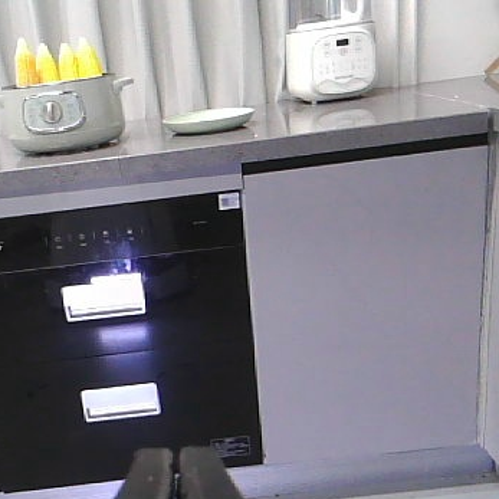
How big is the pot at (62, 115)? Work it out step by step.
Physical span ≈ 24.8 cm
Endpoints: (1, 124), (121, 107)
Span in pixels = √((121 − 1)² + (124 − 107)²) = 121 px
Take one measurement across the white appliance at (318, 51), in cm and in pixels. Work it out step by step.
Physical span ≈ 21.2 cm
Endpoints: (286, 51), (376, 51)
Span in pixels = 376 − 286 = 90 px
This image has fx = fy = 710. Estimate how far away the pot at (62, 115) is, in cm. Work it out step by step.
Distance = focal length × physical span ÷ span in pixels = 710 × 24.8 ÷ 121 = 145.5 cm
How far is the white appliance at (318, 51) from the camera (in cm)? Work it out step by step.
Distance = focal length × physical span ÷ span in pixels = 710 × 21.2 ÷ 90 = 167.2 cm
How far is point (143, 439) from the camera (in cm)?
159.9
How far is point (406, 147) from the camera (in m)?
1.324
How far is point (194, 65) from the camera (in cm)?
185.1
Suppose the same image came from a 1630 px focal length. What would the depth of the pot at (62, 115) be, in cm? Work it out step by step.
Distance = focal length × physical span ÷ span in pixels = 1630 × 24.8 ÷ 121 = 334.1 cm
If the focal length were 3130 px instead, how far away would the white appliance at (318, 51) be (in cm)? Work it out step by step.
Distance = focal length × physical span ÷ span in pixels = 3130 × 21.2 ÷ 90 = 737.3 cm
